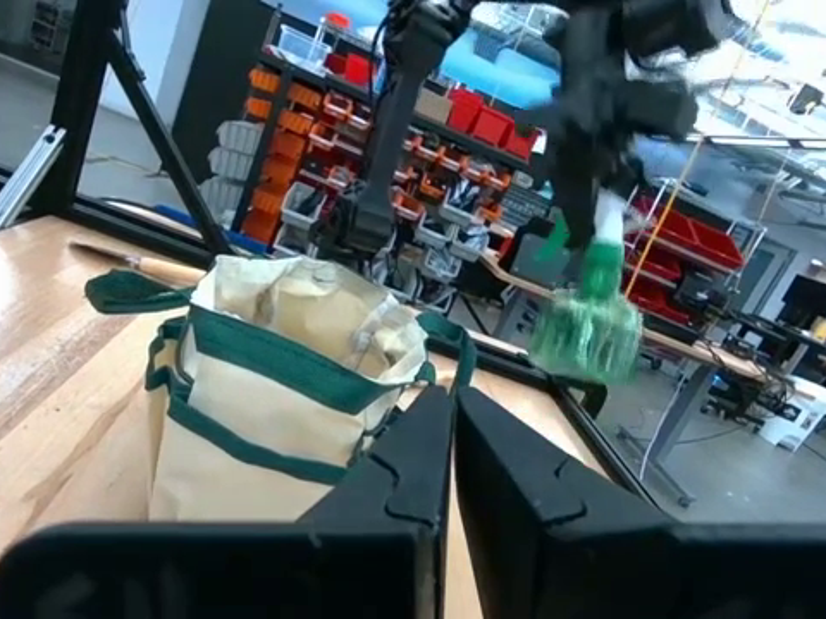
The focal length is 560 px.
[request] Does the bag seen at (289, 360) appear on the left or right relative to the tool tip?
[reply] left
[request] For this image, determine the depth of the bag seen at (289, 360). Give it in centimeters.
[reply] 25.4
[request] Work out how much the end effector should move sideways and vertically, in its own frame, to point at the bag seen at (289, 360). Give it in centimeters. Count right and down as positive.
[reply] [-5.8, 5.4]
